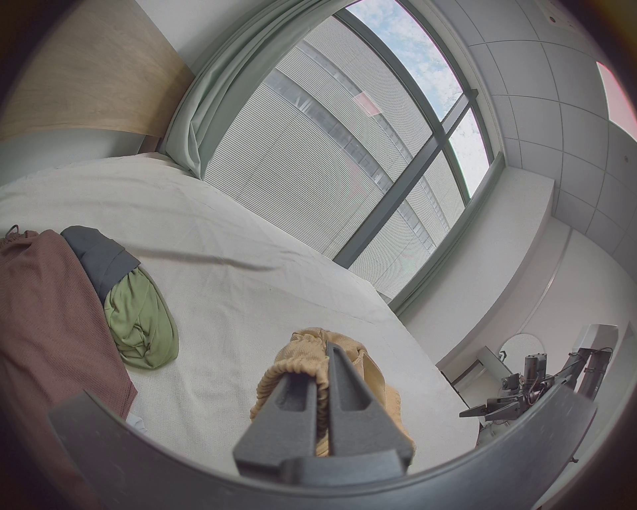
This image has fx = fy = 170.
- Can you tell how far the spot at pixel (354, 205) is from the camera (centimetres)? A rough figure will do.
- Approx. 139 centimetres
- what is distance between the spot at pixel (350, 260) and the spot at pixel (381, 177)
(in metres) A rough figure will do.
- Approx. 0.78 metres
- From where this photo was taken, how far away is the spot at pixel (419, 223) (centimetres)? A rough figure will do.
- Approx. 161 centimetres
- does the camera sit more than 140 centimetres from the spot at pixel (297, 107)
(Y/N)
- N
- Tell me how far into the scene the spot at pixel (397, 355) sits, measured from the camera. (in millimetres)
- Approx. 648 millimetres
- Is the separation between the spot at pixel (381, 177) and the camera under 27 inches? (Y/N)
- N
